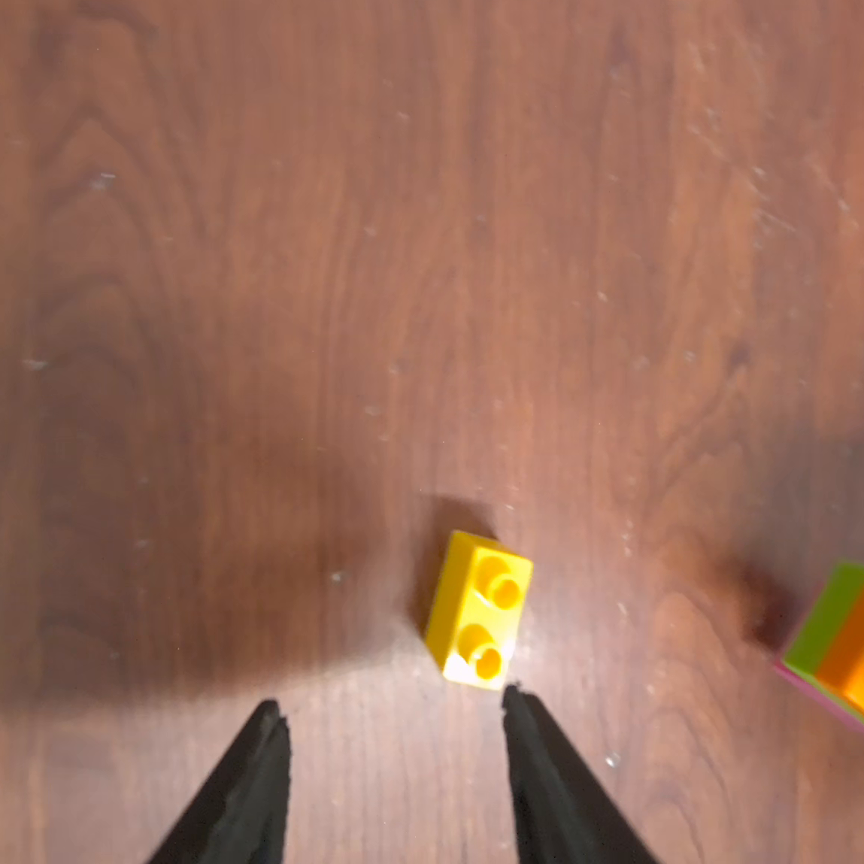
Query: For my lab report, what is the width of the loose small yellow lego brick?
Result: Roughly 0.9 inches.
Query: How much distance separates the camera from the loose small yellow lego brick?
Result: Roughly 4.9 inches.
